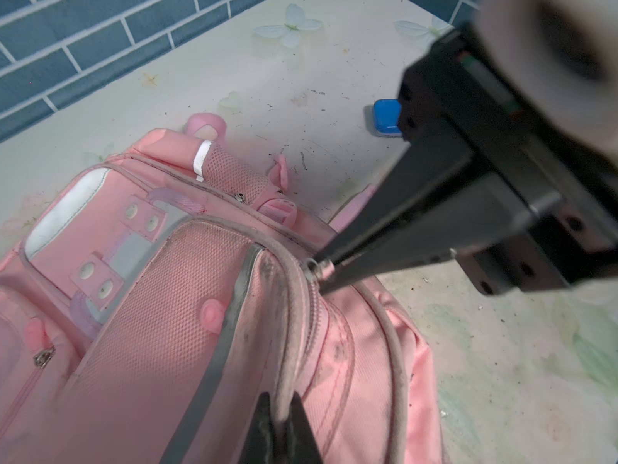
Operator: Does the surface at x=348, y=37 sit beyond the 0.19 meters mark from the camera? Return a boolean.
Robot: True
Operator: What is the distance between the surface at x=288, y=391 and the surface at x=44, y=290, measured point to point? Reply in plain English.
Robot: About 0.247 meters.
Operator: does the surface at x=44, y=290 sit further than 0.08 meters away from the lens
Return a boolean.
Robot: True
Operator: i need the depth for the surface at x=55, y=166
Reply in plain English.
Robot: Roughly 0.315 meters.
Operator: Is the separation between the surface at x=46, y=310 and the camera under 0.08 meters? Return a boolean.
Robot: False
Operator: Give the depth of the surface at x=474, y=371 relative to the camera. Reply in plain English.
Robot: 0.267 meters.
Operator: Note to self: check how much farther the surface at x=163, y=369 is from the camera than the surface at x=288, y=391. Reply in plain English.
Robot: Looks like 0.051 meters.
